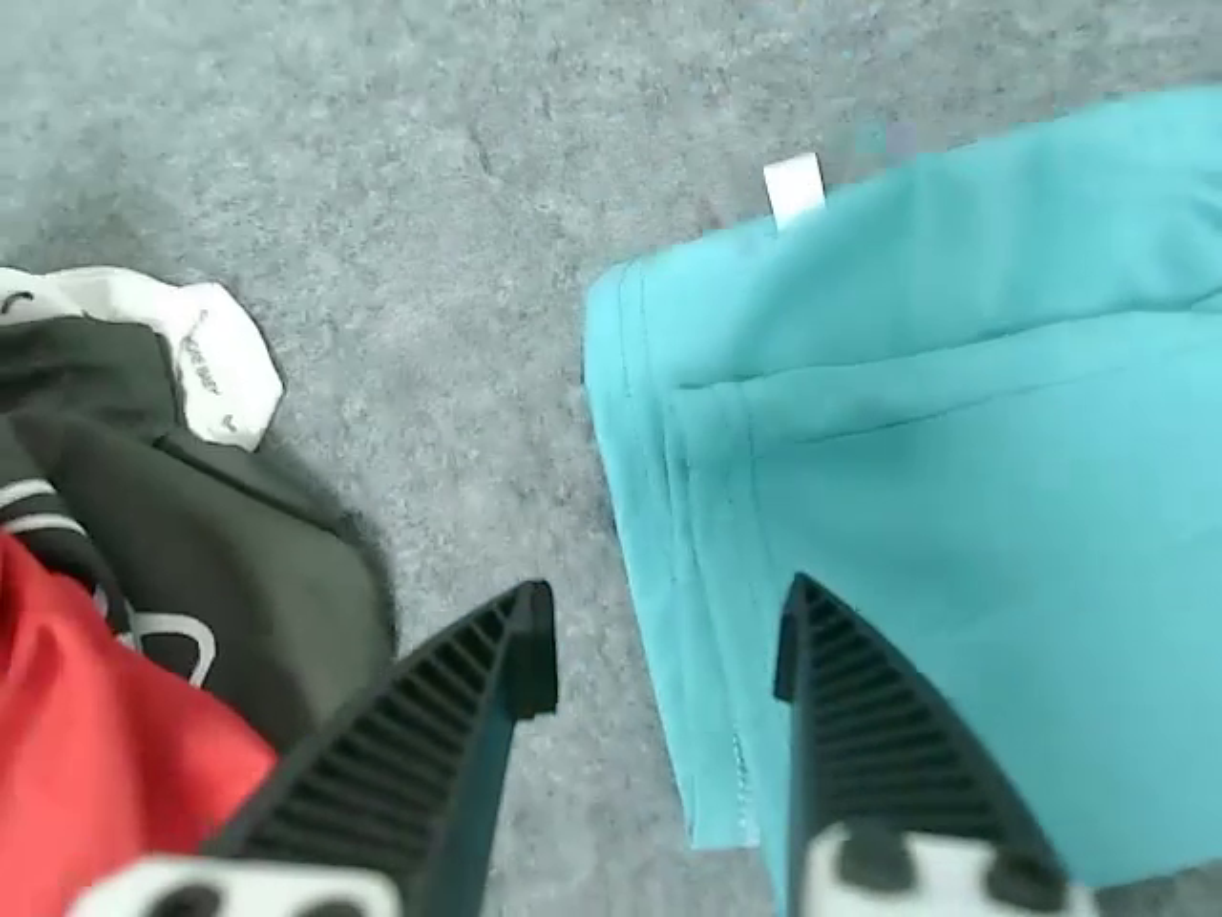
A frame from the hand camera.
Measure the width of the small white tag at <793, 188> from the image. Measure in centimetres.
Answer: 1.5 cm, roughly.
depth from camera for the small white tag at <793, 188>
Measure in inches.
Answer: About 9.2 in.
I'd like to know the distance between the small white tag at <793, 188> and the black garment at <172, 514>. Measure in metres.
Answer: Estimated: 0.187 m.
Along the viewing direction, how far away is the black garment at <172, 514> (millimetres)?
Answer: That's 229 mm.
